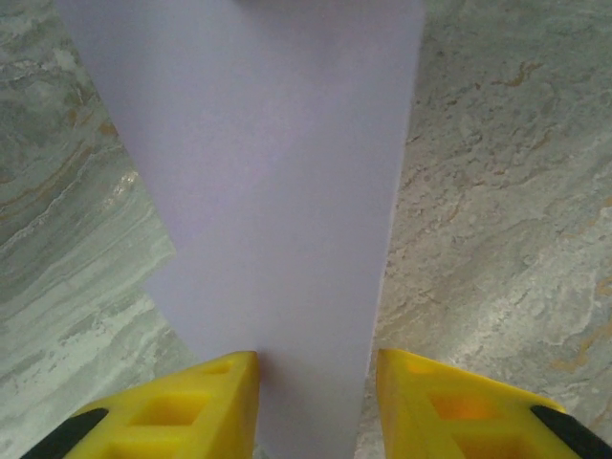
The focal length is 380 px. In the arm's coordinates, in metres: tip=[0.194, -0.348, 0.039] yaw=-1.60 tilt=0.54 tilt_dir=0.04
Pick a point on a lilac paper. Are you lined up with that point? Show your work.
Lilac paper: at (258, 112)
Going straight down, the gripper lands at: (318, 352)
Gap right in the image ≈ -0.018 m
Gap up in the image ≈ 0.075 m
Image right, in the arm's axes = (cos(yaw), sin(yaw)) = (cos(-1.60), sin(-1.60)) = (-0.029, -1.000)
Image up, in the arm's axes = (-sin(yaw), cos(yaw)) = (1.000, -0.029)
Move = gap right × image right + gap up × image up = -0.018 × (-0.029, -1.000) + 0.075 × (1.000, -0.029) = (0.076, 0.016) m
New position = tip + move = (0.194, -0.348) + (0.076, 0.016) = (0.270, -0.332) m
Length of the move = √(0.076² + 0.016²) = 0.078 m
Lined up (within 0.02 m)? 0.078 ≥ 0.02, so no
